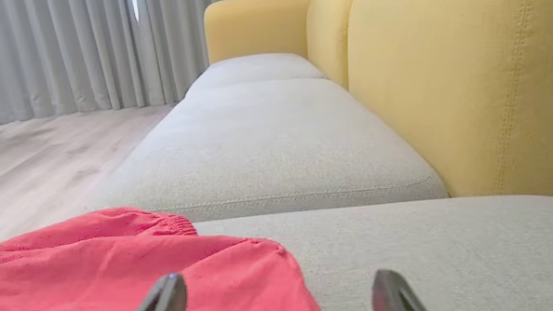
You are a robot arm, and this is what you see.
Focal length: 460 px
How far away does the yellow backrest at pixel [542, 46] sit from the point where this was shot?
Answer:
57.2 cm.
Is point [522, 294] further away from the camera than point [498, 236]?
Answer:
No.
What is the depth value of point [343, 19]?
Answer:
171.5 cm.
